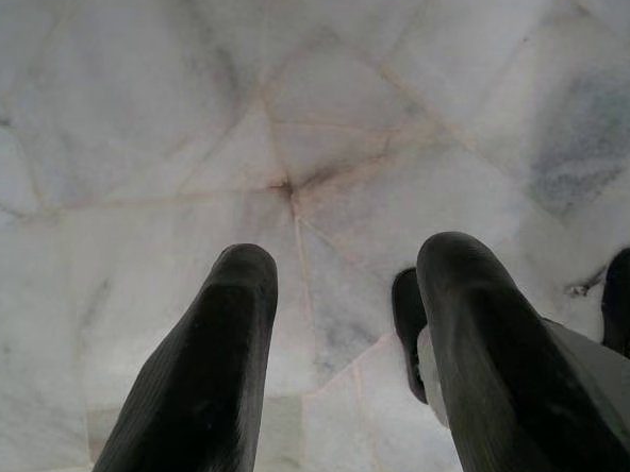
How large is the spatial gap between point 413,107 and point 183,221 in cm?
38.0

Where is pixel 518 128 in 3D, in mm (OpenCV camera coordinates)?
(294, -156, 615)

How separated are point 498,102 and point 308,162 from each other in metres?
0.289

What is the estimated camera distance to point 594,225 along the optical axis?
0.611 meters

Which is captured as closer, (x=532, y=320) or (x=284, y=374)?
(x=532, y=320)

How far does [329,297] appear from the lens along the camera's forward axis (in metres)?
0.632

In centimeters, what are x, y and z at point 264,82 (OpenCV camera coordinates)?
(-7.5, -22.7, 63.6)

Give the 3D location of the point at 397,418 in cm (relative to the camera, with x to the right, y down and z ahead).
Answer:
(12.2, 27.3, 63.0)

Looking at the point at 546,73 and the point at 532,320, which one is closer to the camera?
the point at 532,320

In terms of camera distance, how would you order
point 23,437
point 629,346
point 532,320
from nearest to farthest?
point 532,320 → point 629,346 → point 23,437

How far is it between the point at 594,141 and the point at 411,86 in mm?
275

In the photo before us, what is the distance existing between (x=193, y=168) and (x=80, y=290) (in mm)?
262

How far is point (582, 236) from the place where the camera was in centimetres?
61.2

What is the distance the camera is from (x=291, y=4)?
632 millimetres

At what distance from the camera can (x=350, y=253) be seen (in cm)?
63.0

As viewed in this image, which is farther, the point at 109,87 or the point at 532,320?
the point at 109,87

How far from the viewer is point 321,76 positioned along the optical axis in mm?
630

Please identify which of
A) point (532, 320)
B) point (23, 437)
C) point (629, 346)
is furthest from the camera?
point (23, 437)

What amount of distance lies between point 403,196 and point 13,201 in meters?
0.604

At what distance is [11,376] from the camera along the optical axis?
676 millimetres

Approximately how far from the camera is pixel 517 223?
617mm

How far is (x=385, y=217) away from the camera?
62.7 cm

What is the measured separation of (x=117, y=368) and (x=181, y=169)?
32.7cm
